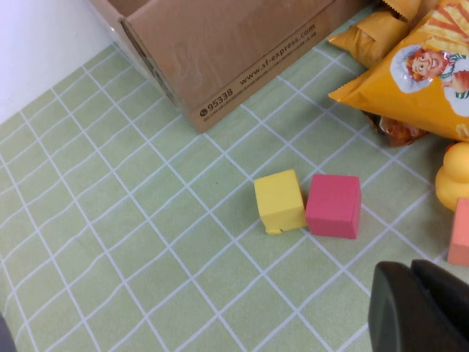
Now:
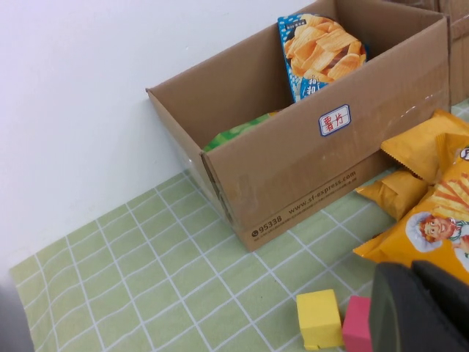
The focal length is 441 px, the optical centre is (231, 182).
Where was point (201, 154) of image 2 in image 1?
[121, 20]
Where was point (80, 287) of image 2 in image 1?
[15, 191]
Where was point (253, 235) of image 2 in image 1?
[201, 114]
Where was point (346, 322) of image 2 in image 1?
[310, 205]
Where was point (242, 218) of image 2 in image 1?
[185, 96]
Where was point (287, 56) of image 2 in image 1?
out of view
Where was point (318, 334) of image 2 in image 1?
[280, 218]
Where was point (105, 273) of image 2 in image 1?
[40, 172]
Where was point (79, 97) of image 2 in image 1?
out of view
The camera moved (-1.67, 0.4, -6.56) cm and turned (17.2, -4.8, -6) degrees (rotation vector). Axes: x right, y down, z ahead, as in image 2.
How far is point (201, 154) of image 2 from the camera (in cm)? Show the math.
Same point in image 1: (121, 20)
Lens distortion: small
Without the rotation = (121, 20) rotated by (-17.2, 4.8, 6) degrees = (175, 153)
Parallax in x = 175 - 201 = -26 px
Pixels from centre = 175 - 231 = -56 px
Depth = (focal length × move right - pixels from centre × move ahead) / parallax = (441 × (-1.67) - (-56) × (-6.56)) / (-26) = (-736.47 - 367.36) / (-26) = -1103.83 / (-26) = 42.5 cm
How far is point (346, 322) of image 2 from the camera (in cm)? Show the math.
Same point in image 1: (310, 205)
Lens distortion: small
Without the rotation = (310, 205) rotated by (-17.2, 4.8, 6) degrees = (345, 357)
Parallax in y = 357 - 322 = 35 px
Pixels from centre = 357 - 182 = 175 px
Depth = (focal length × move down - pixels from centre × move ahead) / parallax = (441 × 0.4 - 175 × (-6.56)) / 35 = (176.4 - (-1148)) / 35 = 1324.4 / 35 = 37.8 cm
